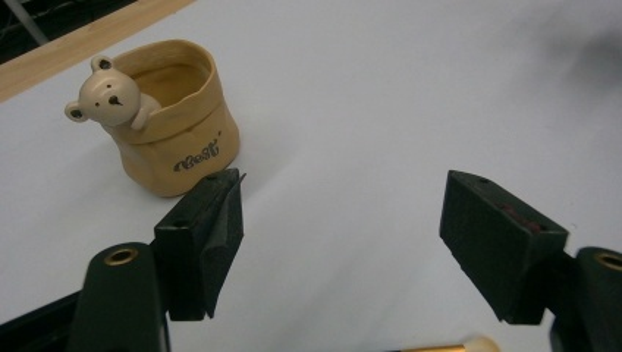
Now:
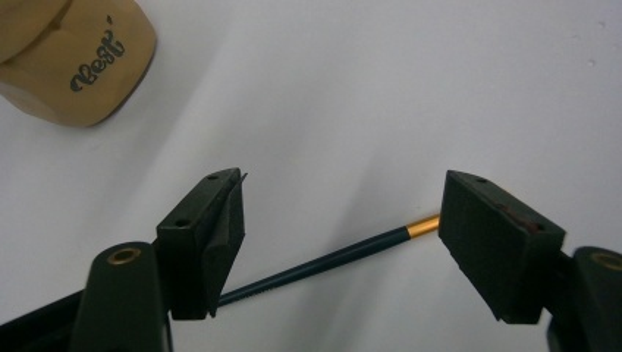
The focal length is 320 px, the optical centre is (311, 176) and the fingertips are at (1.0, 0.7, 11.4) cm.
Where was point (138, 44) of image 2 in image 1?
[227, 152]
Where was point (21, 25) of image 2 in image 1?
[172, 125]
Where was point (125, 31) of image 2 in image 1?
[224, 142]
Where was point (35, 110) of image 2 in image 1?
[139, 176]
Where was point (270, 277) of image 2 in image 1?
out of view
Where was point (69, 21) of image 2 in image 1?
[198, 128]
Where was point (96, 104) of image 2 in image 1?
[181, 184]
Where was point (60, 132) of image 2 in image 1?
[142, 195]
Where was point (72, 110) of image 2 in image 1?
[164, 183]
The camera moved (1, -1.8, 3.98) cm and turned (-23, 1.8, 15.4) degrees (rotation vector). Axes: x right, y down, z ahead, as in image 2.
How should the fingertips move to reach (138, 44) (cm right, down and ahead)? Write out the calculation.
In image 1: (227, 152)
Lens distortion: small
Without the rotation = (227, 152) rotated by (23, -1.8, -15.4) degrees = (184, 41)
Disparity in x = 184 - 138 = 46 px
Pixels from centre = 184 - 311 = -127 px
Depth = (focal length * move right - pixels from centre * move ahead) / disparity = (320 * 1 - (-127) * 3.98) / 46 = (320 - (-505.46)) / 46 = 825.46 / 46 = 17.9 cm
Right of the camera ≈ -9.8 cm
Down from the camera ≈ -7.5 cm
From the fingertips = (right, down, depth) - fingertips = (-9.8, -7.5, 17.9) - (1.0, 0.7, 11.4) = (-10.8, -8.2, 6.5) cm
Between the fingers? no
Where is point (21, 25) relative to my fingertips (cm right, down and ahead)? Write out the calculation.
In image 1: (172, 125)
Lens distortion: small
Without the rotation = (172, 125) rotated by (23, -1.8, -15.4) degrees = (111, 26)
Disparity in x = 111 - 21 = 90 px
Pixels from centre = 111 - 311 = -200 px
Depth = (focal length * move right - pixels from centre * move ahead) / disparity = (320 * 1 - (-200) * 3.98) / 90 = (320 - (-796)) / 90 = 1116 / 90 = 12.4 cm
Right of the camera = (x - centre x) * depth / focal length = (21 - 311) * 12.4 / 320 = -11.2 cm
Down from the camera = (y - centre y) * depth / focal length = (25 - 176) * 12.4 / 320 = -5.9 cm
From the fingertips = (right, down, depth) - fingertips = (-11.2, -5.9, 12.4) - (1.0, 0.7, 11.4) = (-12.2, -6.6, 1.0) cm
Between the fingers? no
